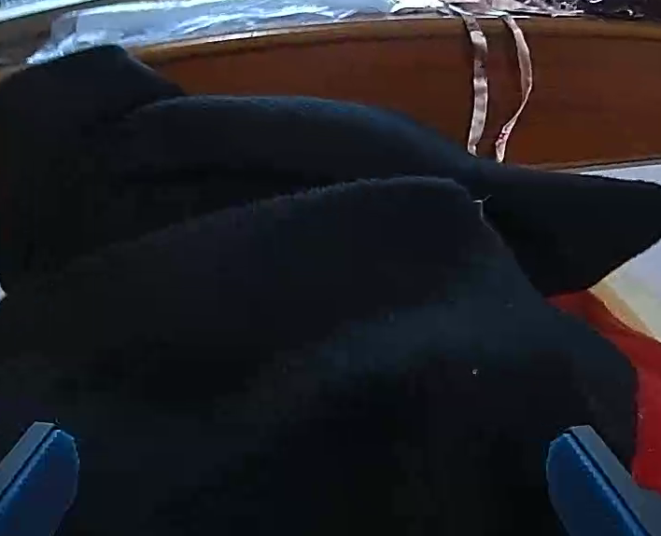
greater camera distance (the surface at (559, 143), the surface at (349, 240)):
the surface at (559, 143)
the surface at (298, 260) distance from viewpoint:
0.17 m
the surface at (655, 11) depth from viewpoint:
0.42 m
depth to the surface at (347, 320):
0.16 m
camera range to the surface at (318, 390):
0.13 m
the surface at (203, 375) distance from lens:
0.15 m
